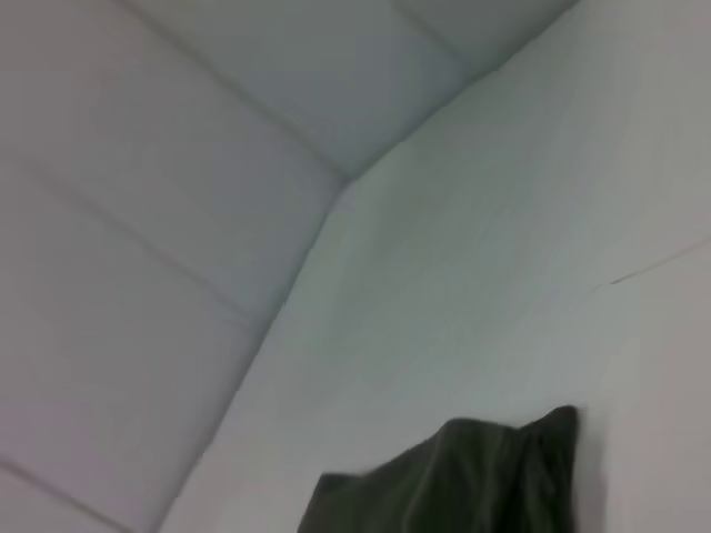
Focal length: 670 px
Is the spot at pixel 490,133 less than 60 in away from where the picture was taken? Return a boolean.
true
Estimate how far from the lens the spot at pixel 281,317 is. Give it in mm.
1122 mm
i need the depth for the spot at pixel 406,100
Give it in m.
1.15 m
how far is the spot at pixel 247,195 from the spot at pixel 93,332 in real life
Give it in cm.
37 cm
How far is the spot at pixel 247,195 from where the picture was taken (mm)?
1210 mm
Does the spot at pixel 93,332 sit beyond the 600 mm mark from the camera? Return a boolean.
true
